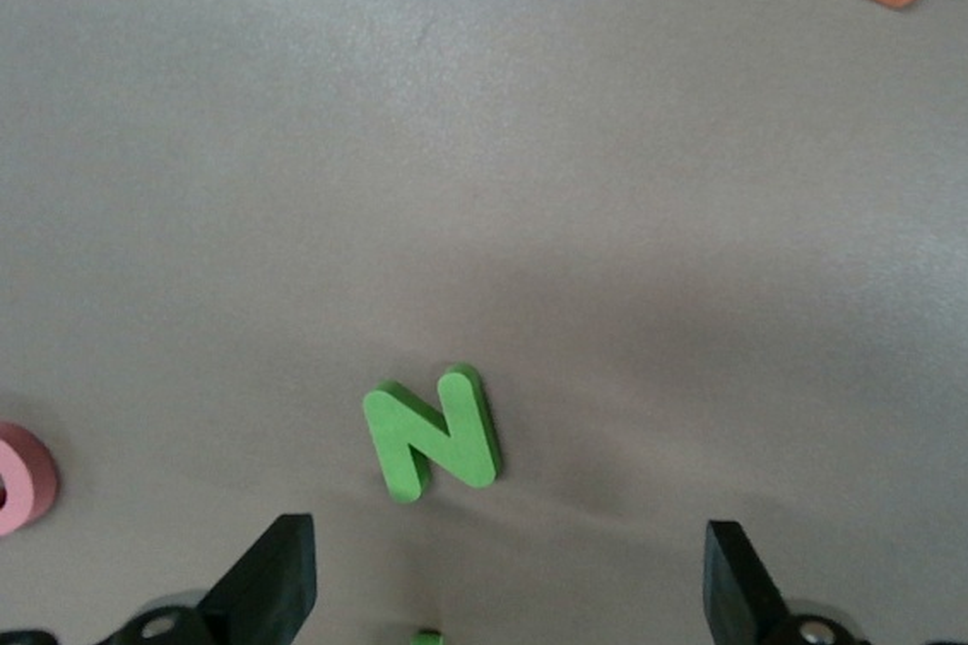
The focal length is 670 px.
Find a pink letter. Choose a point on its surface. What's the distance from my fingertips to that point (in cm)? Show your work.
Where the fingertips would meet: at (511, 550), depth ≈ 16.4 cm
Pink letter: at (21, 478), depth ≈ 17.9 cm
Ahead = object depth − fingertip depth = 17.9 − 16.4 = 1.5 cm
Right of the fingertips ≈ -13.4 cm
Down from the fingertips ≈ -1.4 cm
Total distance = √(ahead² + right² + down²) = √(1.5² + (-13.4)² + (-1.4)²) = 13.6 cm
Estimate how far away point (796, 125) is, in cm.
15.9
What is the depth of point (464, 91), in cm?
16.1
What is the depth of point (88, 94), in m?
0.166
